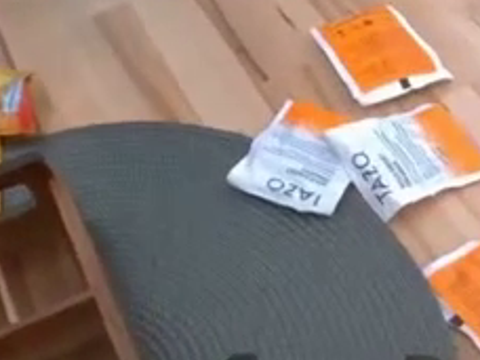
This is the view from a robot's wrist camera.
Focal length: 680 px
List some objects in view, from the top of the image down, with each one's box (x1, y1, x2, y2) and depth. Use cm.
orange white tea packet: [312, 4, 453, 105]; 44.2 cm
orange white tea packet: [227, 101, 349, 215]; 39.9 cm

